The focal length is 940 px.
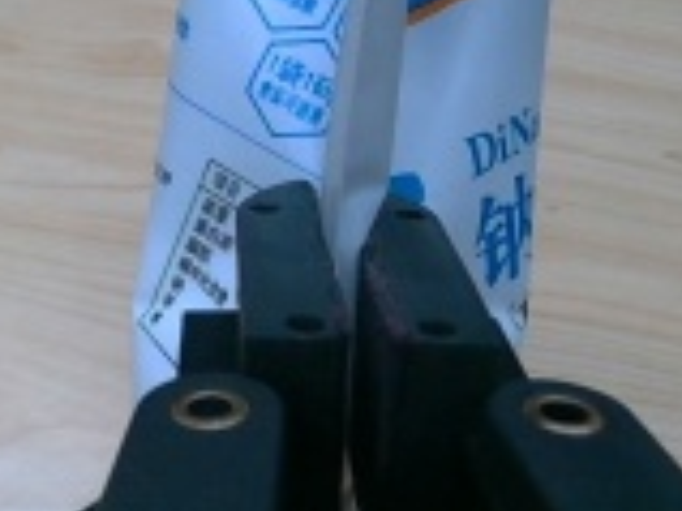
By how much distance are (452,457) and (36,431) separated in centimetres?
17.6

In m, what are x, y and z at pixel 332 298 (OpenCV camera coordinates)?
(-0.001, 0.004, 0.085)

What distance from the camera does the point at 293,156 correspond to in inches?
5.06

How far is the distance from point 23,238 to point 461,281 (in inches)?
8.58

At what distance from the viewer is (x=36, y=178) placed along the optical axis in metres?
0.30

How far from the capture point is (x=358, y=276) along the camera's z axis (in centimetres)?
9.6

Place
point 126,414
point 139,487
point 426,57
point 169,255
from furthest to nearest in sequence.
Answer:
point 126,414 > point 169,255 > point 426,57 > point 139,487

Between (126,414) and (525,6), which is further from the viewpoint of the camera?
(126,414)

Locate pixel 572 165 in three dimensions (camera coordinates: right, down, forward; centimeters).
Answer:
(7.5, -3.0, 31.6)

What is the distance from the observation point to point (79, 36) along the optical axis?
357mm

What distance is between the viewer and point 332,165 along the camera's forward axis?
3.94 inches

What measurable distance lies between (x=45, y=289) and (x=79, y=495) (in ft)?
0.23

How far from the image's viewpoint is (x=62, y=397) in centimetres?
23.8

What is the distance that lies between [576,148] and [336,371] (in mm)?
260

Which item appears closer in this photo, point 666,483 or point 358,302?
point 666,483

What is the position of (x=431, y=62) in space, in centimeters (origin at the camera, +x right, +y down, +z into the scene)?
(1.1, -2.4, 11.6)

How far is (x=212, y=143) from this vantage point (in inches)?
5.43

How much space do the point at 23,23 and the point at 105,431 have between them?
0.662 ft

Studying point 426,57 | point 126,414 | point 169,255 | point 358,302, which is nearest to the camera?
point 358,302

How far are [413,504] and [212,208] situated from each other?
7.1 cm

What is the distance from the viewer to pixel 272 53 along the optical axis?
12.7cm

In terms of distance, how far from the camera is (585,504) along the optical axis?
6.3 centimetres
